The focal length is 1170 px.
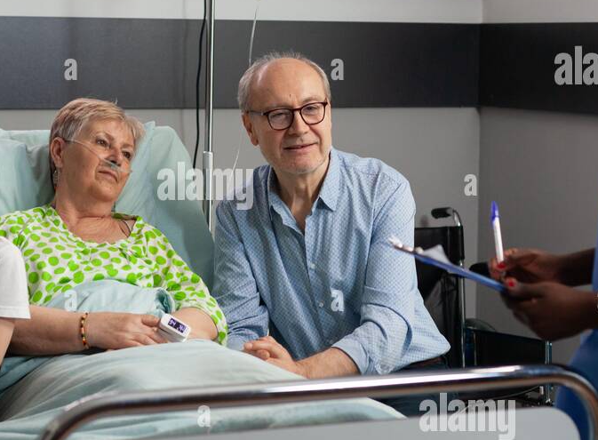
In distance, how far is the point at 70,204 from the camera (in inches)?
108

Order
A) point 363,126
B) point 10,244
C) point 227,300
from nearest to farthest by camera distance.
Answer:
point 10,244
point 227,300
point 363,126

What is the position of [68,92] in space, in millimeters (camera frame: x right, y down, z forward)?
(-771, -429, 3895)

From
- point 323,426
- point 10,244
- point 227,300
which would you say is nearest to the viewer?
point 323,426

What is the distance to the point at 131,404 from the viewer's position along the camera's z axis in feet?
4.66

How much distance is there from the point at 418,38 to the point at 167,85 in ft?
3.19

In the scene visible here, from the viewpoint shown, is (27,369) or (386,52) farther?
(386,52)

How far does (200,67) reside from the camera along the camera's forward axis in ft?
13.3

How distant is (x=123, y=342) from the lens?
7.90 ft

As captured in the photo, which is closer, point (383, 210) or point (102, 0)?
point (383, 210)

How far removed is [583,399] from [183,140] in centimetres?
260

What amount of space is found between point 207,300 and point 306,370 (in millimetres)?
303

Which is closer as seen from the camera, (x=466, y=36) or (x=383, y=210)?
(x=383, y=210)

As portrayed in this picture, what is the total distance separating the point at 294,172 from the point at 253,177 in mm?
179

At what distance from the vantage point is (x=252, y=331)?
274 centimetres

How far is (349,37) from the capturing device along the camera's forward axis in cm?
425

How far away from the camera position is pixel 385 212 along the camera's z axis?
2.76 metres

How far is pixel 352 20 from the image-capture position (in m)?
4.27

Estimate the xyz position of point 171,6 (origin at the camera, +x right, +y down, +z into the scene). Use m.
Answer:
(-0.44, -0.73, 3.99)

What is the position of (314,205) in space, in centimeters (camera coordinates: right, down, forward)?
(4, -3, 273)

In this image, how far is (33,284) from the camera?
2.56 m

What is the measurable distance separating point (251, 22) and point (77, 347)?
1986mm

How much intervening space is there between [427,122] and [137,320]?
7.38ft
